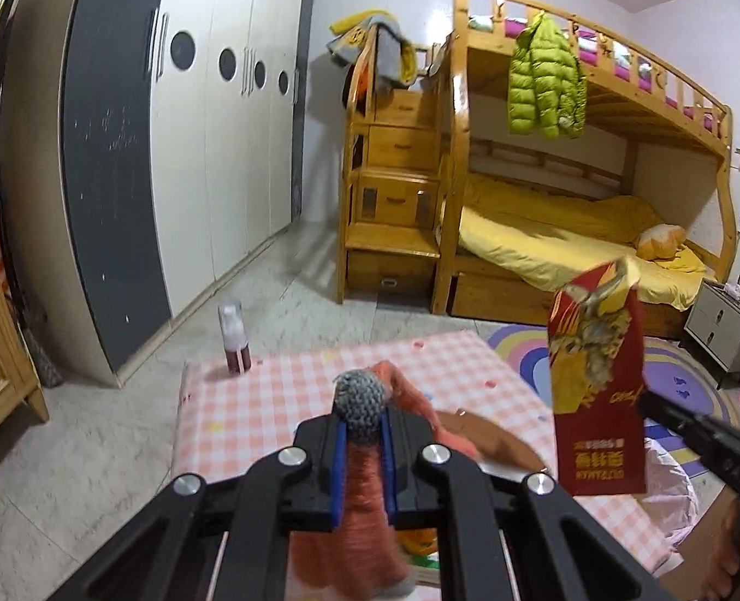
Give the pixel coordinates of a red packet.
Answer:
(598, 380)

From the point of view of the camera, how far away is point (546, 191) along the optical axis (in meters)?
2.44

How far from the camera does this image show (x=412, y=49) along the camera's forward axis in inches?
72.09

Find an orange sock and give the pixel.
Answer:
(357, 533)

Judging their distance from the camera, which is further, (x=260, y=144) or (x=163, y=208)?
(x=260, y=144)

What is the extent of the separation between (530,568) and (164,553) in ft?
0.24

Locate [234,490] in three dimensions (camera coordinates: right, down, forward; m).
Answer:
(-0.032, 0.045, 0.066)

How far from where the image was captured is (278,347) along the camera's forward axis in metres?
1.20

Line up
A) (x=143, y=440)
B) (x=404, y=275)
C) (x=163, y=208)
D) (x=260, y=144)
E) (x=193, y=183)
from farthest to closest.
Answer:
(x=260, y=144) → (x=404, y=275) → (x=193, y=183) → (x=163, y=208) → (x=143, y=440)

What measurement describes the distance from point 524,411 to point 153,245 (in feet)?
3.91

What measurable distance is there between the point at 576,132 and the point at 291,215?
6.747 feet

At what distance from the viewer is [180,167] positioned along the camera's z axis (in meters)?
1.07

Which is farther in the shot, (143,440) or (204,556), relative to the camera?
(143,440)

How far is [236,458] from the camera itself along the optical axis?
296mm

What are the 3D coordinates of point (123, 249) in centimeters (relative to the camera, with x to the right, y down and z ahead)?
(-77.5, -17.0, 84.7)

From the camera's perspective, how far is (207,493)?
6.2 centimetres

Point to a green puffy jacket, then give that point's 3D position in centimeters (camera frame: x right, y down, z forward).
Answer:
(546, 85), at (72.4, -88.4, 102.8)

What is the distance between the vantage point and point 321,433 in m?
0.09

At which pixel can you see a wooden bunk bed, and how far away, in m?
[581,205], 2.246 m

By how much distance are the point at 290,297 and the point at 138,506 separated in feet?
3.70

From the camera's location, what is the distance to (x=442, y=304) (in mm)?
1460
